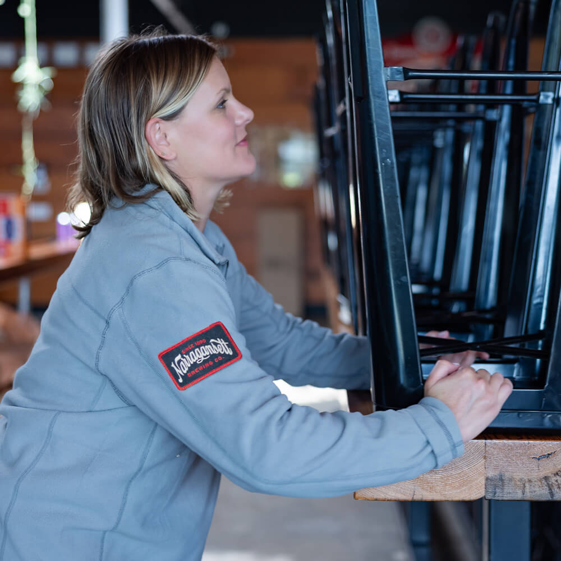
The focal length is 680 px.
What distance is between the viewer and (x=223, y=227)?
729cm

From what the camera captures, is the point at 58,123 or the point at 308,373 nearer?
the point at 308,373

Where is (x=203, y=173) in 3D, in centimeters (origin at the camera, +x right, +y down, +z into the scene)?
(-12, -17, 107)

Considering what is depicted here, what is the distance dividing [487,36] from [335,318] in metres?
1.03

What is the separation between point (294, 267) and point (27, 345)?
409cm

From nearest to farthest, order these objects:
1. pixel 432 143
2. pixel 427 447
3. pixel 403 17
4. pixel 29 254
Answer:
pixel 427 447, pixel 432 143, pixel 29 254, pixel 403 17

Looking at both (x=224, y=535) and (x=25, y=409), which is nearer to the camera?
(x=25, y=409)

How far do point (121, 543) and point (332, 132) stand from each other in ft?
3.71

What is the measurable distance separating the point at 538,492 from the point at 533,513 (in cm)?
92

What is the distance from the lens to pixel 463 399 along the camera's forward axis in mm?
774

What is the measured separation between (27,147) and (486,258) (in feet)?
21.6

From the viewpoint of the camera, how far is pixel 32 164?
696 centimetres

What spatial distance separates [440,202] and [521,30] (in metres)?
0.81

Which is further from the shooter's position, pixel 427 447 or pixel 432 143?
pixel 432 143

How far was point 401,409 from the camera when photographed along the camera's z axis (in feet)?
2.61

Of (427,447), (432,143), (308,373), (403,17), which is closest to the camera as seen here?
(427,447)

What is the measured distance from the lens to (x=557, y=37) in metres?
0.92

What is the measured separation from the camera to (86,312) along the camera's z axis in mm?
894

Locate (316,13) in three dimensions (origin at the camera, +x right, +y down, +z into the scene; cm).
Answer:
(34, -256, 650)

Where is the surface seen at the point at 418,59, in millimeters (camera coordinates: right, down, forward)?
(1369, -2195, 6742)

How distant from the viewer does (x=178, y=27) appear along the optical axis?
7203 mm

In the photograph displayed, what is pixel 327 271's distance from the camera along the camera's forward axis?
3.75 meters

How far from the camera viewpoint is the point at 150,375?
2.71 feet
